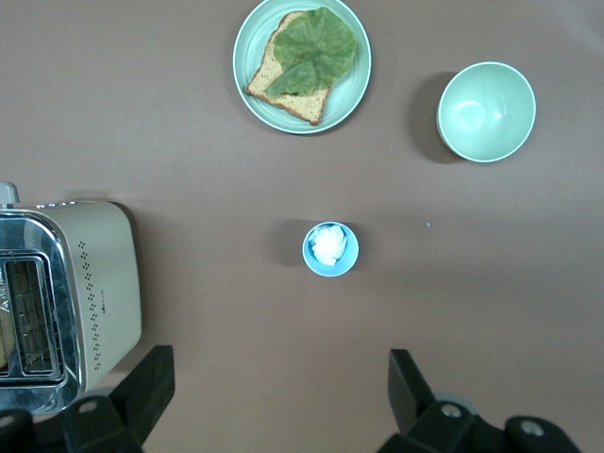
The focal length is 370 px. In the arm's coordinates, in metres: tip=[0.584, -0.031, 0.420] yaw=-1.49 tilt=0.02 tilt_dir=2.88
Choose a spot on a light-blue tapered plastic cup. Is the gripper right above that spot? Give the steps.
Light-blue tapered plastic cup: pixel (346, 261)
Where the gripper would land: (300, 240)
Offset right in the image ≈ 0.066 m
Offset up in the image ≈ -0.023 m
Image right, in the arm's axes = (cos(yaw), sin(yaw)) = (cos(-1.49), sin(-1.49)) = (0.081, -0.997)
Image up, in the arm's axes = (-sin(yaw), cos(yaw)) = (0.997, 0.081)
Move = offset right × image right + offset up × image up = 0.066 × (0.081, -0.997) + (-0.023) × (0.997, 0.081) = (-0.018, -0.068) m
Goal = tip + move = (0.584, -0.031) + (-0.018, -0.068) = (0.566, -0.099) m
Length of the move = √((-0.018)² + (-0.068)²) = 0.070 m
Lined up (within 0.02 m)? 0.070 ≥ 0.02, so no
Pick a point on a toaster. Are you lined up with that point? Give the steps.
Toaster: pixel (70, 294)
Where the gripper would land: (300, 240)
Offset right in the image ≈ -0.266 m
Offset up in the image ≈ -0.036 m
Image right, in the arm's axes = (cos(yaw), sin(yaw)) = (cos(-1.49), sin(-1.49)) = (0.081, -0.997)
Image up, in the arm's axes = (-sin(yaw), cos(yaw)) = (0.997, 0.081)
Move = offset right × image right + offset up × image up = -0.266 × (0.081, -0.997) + (-0.036) × (0.997, 0.081) = (-0.057, 0.262) m
Goal = tip + move = (0.584, -0.031) + (-0.057, 0.262) = (0.527, 0.231) m
Length of the move = √((-0.057)² + 0.262²) = 0.268 m
Lined up (within 0.02 m)? 0.268 ≥ 0.02, so no
